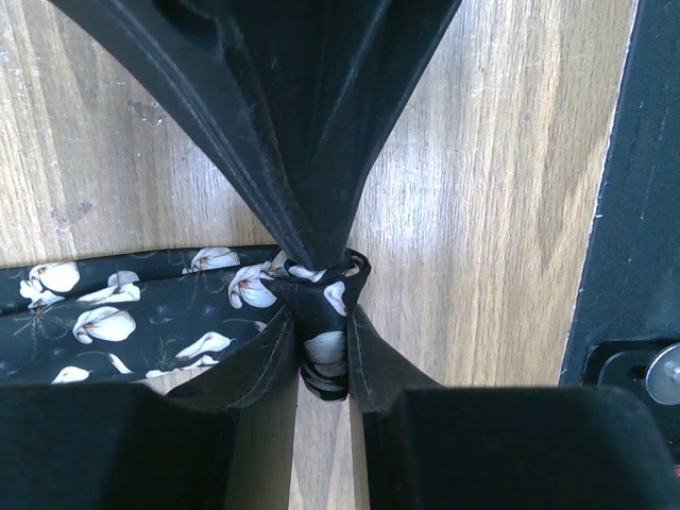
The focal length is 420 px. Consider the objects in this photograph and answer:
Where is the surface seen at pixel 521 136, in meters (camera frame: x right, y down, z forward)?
(0.063, -0.044, 0.147)

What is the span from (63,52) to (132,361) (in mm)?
103

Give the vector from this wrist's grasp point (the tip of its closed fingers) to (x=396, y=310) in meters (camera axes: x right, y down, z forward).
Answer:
(0.027, 0.001, 0.013)

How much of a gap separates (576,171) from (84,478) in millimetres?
169

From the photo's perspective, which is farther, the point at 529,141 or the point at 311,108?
the point at 529,141

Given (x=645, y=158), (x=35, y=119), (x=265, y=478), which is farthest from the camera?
(x=645, y=158)

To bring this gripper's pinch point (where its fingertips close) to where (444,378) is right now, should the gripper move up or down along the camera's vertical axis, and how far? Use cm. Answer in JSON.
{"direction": "down", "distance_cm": 3.1}

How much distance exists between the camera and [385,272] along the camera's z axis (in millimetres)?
157

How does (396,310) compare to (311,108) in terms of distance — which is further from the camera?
(396,310)

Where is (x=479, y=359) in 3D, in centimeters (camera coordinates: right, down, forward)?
(5.7, 4.1, 17.3)

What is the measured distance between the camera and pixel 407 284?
16.0cm

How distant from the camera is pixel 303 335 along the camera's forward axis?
0.400 feet

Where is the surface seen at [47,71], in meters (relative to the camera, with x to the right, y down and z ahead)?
(-0.092, -0.058, 0.128)

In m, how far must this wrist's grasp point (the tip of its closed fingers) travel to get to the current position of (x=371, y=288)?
0.021

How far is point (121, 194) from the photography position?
140 mm

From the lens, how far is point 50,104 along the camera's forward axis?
130 mm

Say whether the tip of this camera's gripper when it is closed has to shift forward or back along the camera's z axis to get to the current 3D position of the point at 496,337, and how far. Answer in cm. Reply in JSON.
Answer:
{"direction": "forward", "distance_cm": 2.1}

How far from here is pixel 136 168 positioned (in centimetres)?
13.8

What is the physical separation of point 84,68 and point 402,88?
0.331ft

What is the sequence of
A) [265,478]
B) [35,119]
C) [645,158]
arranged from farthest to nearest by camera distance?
1. [645,158]
2. [35,119]
3. [265,478]

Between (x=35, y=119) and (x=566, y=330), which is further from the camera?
(x=566, y=330)

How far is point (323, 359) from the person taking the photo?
4.73 inches

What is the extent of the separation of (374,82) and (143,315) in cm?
10.8

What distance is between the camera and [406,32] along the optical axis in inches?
3.64

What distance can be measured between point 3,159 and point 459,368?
7.13 inches

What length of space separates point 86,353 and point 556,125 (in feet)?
0.610

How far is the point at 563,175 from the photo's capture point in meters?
0.152
